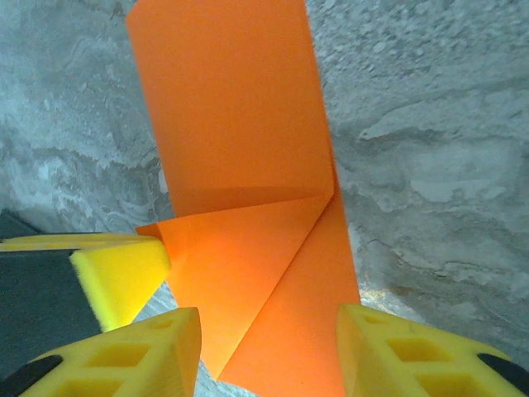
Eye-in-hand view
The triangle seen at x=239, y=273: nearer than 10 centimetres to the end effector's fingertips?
yes
